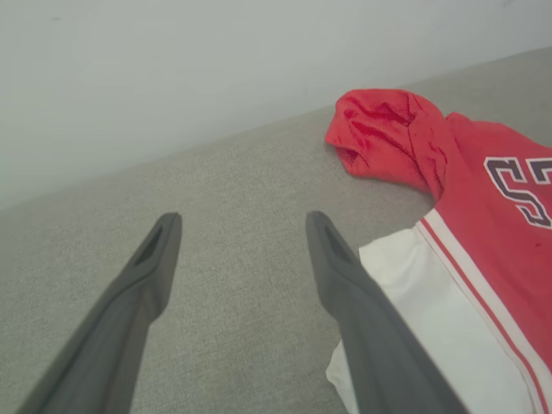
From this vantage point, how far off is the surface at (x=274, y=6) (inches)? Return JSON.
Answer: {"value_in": 19.6}
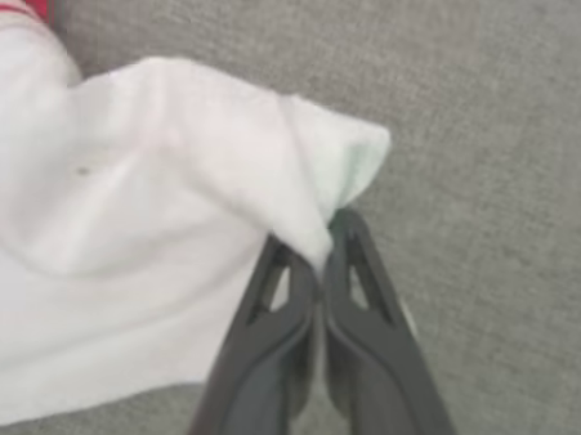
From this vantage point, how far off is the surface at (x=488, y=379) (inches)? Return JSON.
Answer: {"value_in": 6.2}
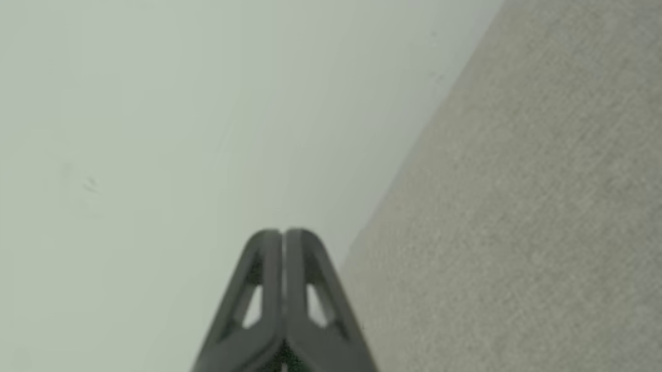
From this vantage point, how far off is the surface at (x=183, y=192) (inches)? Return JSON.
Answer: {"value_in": 28.0}
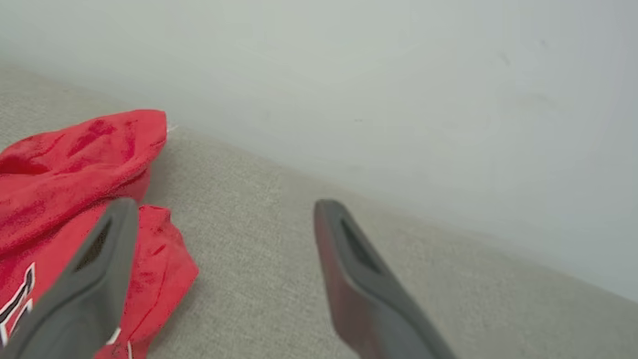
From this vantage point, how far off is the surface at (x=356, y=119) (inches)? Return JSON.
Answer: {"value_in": 22.1}
